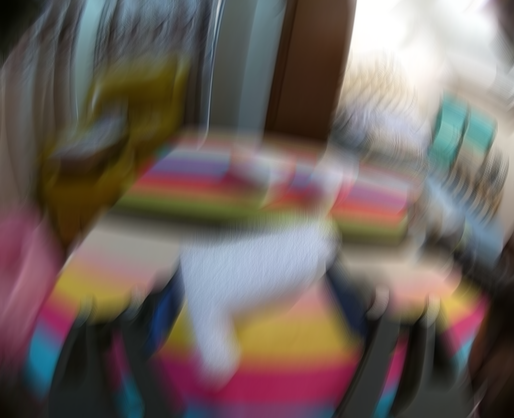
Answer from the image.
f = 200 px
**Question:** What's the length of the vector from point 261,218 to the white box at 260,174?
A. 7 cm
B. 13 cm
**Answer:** A

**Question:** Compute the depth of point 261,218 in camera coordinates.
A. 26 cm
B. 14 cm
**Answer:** A

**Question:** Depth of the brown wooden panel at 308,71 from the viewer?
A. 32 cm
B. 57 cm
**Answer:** B

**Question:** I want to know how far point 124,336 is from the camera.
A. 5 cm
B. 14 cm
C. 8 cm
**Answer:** A

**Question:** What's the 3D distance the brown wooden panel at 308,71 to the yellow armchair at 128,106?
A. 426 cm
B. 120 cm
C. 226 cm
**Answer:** B

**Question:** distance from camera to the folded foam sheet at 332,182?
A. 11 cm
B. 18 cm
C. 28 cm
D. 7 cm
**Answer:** C

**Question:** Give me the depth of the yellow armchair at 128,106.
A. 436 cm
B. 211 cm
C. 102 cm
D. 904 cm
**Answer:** C

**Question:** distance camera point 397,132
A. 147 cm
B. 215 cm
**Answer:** A

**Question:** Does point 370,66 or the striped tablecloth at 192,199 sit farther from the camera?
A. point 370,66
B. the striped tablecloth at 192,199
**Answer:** A

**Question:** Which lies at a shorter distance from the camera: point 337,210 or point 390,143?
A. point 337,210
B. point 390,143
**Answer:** A

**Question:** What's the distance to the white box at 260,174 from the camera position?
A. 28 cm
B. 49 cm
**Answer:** A

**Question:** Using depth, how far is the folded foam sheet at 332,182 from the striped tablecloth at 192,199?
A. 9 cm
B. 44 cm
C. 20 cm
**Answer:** C

